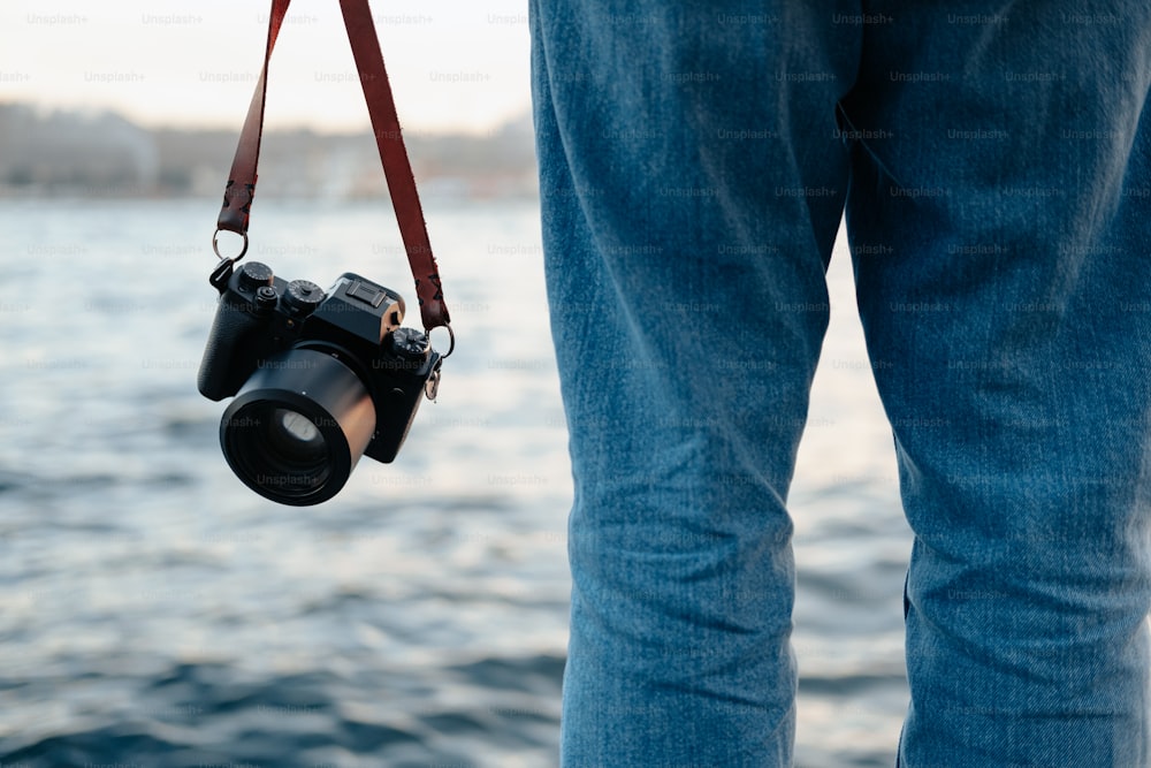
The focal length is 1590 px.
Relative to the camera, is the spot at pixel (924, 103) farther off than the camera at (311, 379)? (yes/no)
No.
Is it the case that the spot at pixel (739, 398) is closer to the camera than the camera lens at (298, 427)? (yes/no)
Yes.
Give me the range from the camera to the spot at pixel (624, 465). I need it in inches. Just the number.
24.2
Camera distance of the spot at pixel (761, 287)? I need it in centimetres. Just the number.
60.7
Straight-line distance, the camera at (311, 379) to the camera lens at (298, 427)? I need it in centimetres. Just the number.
2.8
